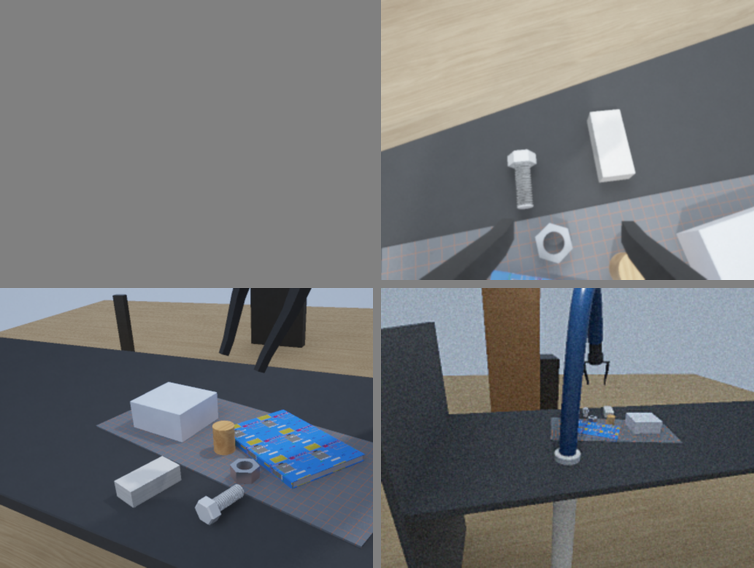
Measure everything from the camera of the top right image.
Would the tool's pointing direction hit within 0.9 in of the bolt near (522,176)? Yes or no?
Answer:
No
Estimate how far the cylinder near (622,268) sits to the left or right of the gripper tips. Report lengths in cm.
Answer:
Right 5.7 cm
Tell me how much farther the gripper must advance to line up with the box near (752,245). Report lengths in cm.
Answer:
About 12.9 cm
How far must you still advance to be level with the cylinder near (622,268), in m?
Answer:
About 0.116 m
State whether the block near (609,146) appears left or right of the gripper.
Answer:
Right
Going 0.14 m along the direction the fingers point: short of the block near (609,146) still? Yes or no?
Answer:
Yes
